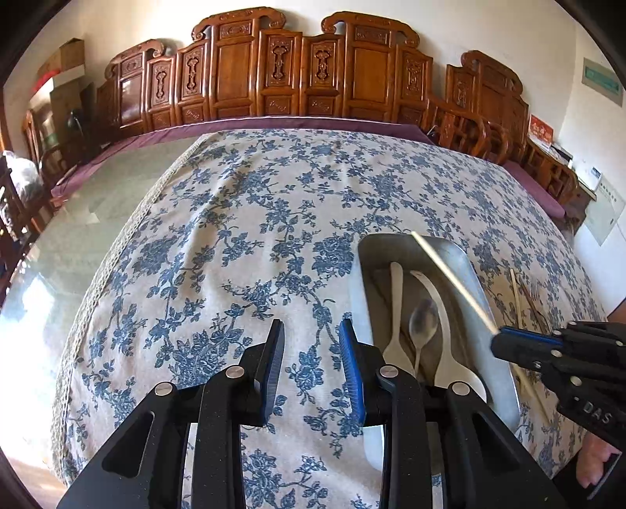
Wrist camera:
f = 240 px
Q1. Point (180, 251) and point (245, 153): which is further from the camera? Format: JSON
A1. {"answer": "point (245, 153)"}

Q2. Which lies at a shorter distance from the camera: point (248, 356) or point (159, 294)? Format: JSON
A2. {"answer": "point (248, 356)"}

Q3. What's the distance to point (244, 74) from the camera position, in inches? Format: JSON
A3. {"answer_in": 36.1}

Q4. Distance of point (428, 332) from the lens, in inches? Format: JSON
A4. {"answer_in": 7.9}

